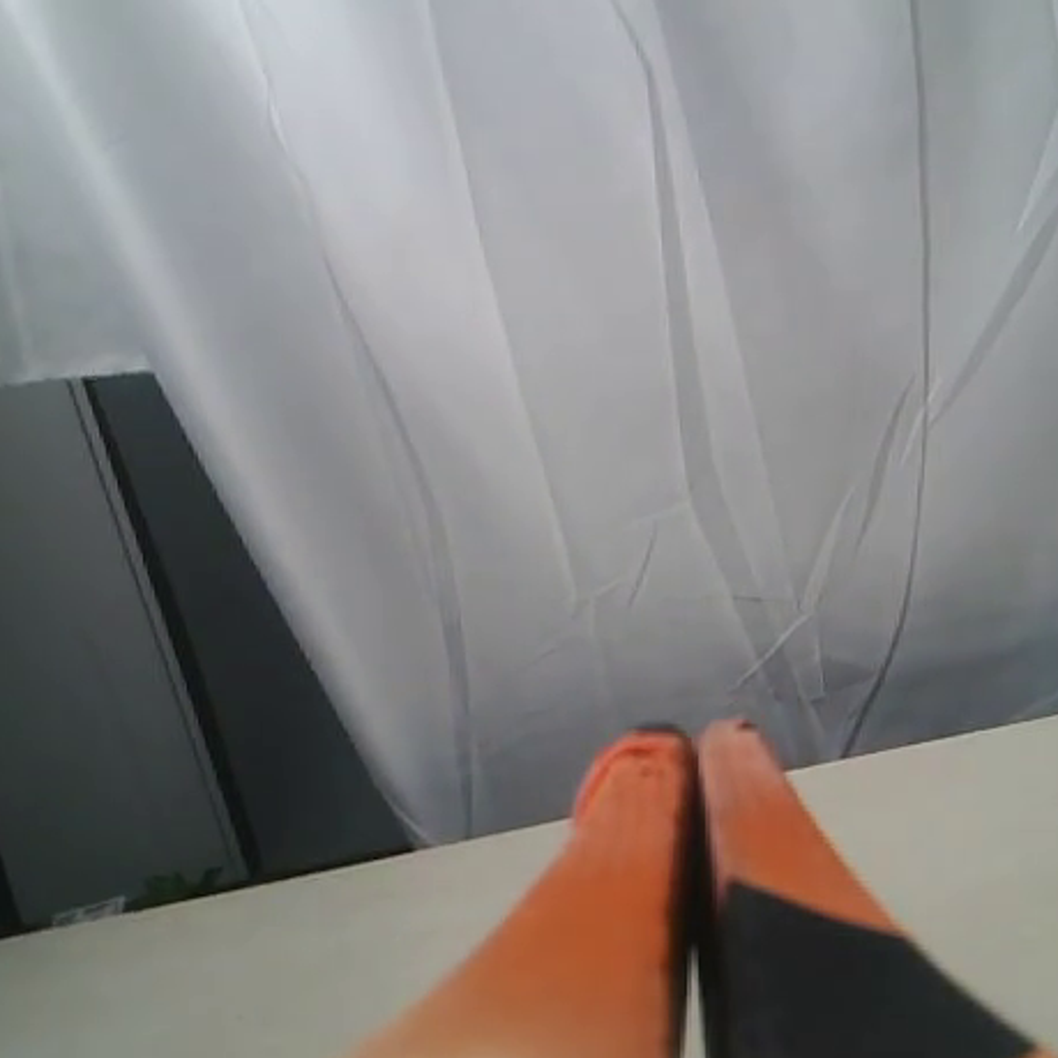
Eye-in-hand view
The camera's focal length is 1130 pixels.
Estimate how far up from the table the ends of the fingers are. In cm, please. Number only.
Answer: 33.0
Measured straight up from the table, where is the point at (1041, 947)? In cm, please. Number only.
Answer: 0.0
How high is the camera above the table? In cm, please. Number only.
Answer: 39.3
